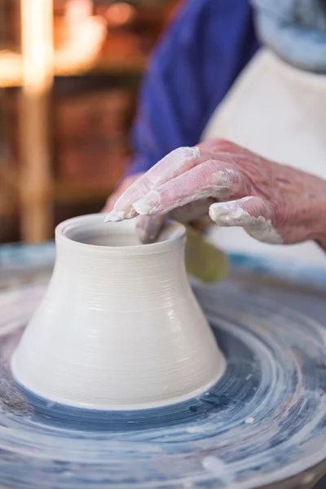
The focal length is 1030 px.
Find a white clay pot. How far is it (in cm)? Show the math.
Pixel: (117, 322)
Edge pixels: (101, 214), (127, 408)
Apparent size = sqrt((127 - 101)**2 + (408 - 214)**2) = 196 px
Physical size ~ 14.7 cm
Depth = focal length * physical size / apparent size = 1030 * 14.7 / 196 = 77.2 cm
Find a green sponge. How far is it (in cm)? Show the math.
Pixel: (204, 258)
Edge pixels: (187, 226), (218, 280)
Apparent size = sqrt((218 - 187)**2 + (280 - 226)**2) = 62 px
Physical size ~ 5.8 cm
Depth = focal length * physical size / apparent size = 1030 * 5.8 / 62 = 96.4 cm
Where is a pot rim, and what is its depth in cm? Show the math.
Pixel: (98, 219)
Edge pixels: (55, 231), (184, 240)
Apparent size = sqrt((184 - 55)**2 + (240 - 231)**2) = 129 px
Physical size ~ 10.3 cm
Depth = focal length * physical size / apparent size = 1030 * 10.3 / 129 = 82.2 cm
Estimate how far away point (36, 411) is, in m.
0.750
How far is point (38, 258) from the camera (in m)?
1.072
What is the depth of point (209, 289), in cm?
100.2
